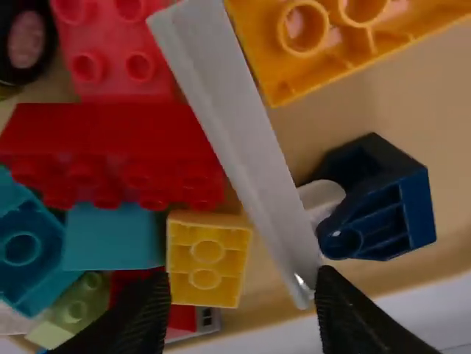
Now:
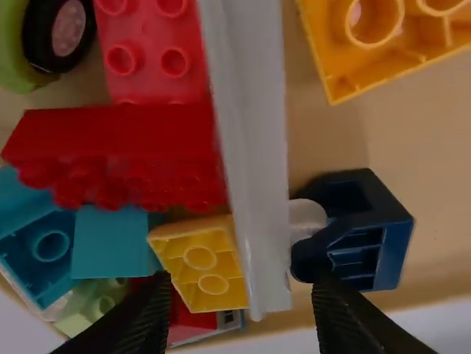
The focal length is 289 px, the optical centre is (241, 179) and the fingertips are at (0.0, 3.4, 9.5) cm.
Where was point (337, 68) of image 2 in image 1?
[278, 74]
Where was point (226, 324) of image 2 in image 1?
[204, 326]
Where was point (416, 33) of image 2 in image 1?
[347, 42]
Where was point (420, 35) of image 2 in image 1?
[350, 44]
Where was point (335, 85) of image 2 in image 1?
[275, 91]
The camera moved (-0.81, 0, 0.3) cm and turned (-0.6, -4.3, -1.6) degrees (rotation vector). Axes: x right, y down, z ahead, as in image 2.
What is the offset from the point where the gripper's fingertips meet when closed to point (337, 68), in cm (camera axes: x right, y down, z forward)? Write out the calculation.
In image 1: (278, 74)
Lens distortion: small
Corrected for the turn = (278, 74) rotated by (0.6, 4.3, 1.6) degrees = (304, 71)
Disparity in x = 304 - 337 = -33 px
Pixels from centre = 304 - 241 = 63 px
Depth = (focal length × move right - pixels from centre × move ahead) / disparity = (289 × (-0.81) - 63 × 0.3) / (-33) = (-234.09 - 18.9) / (-33) = -252.99 / (-33) = 7.7 cm
Right of the camera = (x - centre x) × depth / focal length = (337 - 241) × 7.7 / 289 = 2.6 cm
Down from the camera = (y - centre y) × depth / focal length = (68 - 179) × 7.7 / 289 = -3.0 cm
From the fingertips = (right, down, depth) - fingertips = (2.6, -3.0, 7.7) - (0.0, 3.4, 9.5) = (2.6, -6.4, -1.8) cm
If I closed now, would that point be between the fingertips? no
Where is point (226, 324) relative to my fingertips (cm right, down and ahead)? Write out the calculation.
In image 1: (204, 326)
Lens distortion: small
Corrected for the turn = (204, 326) rotated by (0.6, 4.3, 1.6) degrees = (222, 320)
Disparity in x = 222 - 226 = -4 px, too small to triangulate
Depth ≈ 14.5 cm
Right of the camera = (x - centre x) × depth / focal length = (226 - 241) × 14.5 / 289 = -0.8 cm
Down from the camera = (y - centre y) × depth / focal length = (324 - 179) × 14.5 / 289 = 7.3 cm
From the fingertips = (right, down, depth) - fingertips = (-0.8, 7.3, 14.5) - (0.0, 3.4, 9.5) = (-0.8, 3.9, 5.0) cm
If I closed now, would that point be between the fingertips? no
